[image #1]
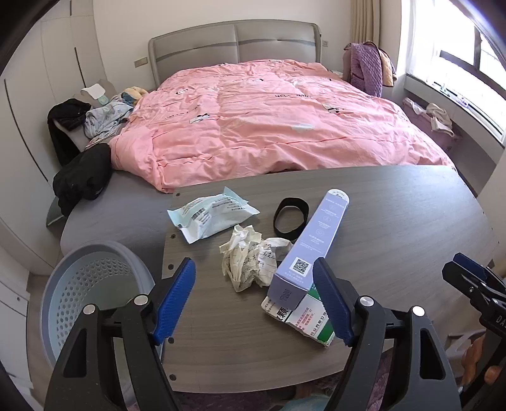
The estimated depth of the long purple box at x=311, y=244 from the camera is 17 centimetres.
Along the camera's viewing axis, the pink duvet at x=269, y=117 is 64 centimetres out.
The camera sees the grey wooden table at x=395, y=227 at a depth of 25 centimetres.
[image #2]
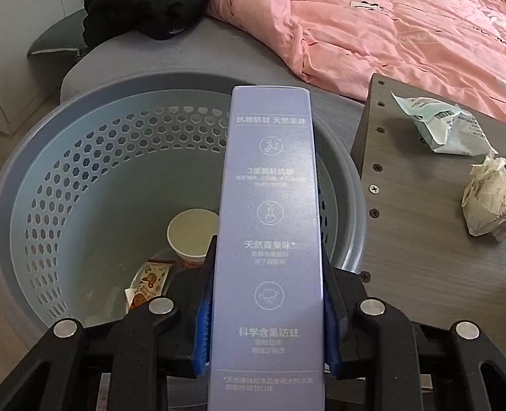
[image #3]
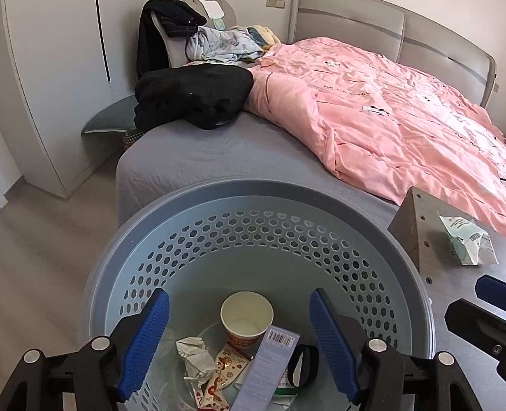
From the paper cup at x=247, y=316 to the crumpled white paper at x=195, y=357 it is 9 centimetres.
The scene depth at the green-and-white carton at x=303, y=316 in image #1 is 17 centimetres.
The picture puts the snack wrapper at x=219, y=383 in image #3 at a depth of 30 centimetres.
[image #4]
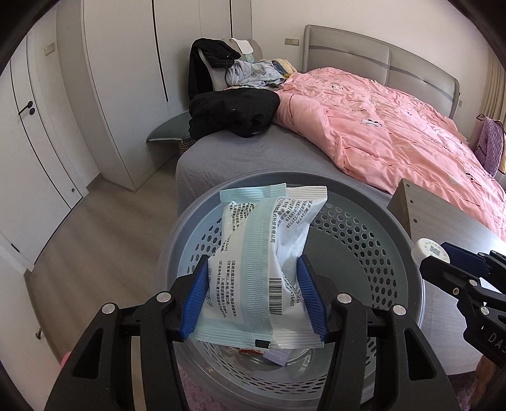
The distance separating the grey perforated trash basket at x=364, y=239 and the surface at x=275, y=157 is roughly 37 centimetres.
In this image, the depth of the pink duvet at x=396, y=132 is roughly 59 centimetres.
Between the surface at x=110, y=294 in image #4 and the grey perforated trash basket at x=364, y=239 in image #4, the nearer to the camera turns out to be the grey perforated trash basket at x=364, y=239 in image #4.
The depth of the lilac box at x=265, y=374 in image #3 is 27 centimetres.
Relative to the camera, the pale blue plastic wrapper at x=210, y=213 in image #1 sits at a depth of 25 centimetres.
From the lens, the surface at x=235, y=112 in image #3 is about 63 centimetres away.
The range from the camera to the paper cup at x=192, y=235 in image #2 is 38 centimetres.
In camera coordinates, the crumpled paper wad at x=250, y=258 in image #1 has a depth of 20 centimetres.
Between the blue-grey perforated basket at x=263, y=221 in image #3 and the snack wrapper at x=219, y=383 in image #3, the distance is 24 centimetres.
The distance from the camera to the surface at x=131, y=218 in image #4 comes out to 104 centimetres.
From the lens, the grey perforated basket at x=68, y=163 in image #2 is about 25 centimetres away.
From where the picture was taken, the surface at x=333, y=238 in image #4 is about 28 centimetres away.
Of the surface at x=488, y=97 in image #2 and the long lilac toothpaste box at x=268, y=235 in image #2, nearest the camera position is the long lilac toothpaste box at x=268, y=235 in image #2.
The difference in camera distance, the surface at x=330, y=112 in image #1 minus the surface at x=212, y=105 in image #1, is -13 centimetres.
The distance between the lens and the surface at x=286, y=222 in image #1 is 27 centimetres.
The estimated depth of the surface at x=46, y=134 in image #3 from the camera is 86 centimetres.
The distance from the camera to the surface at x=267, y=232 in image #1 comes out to 26 centimetres.
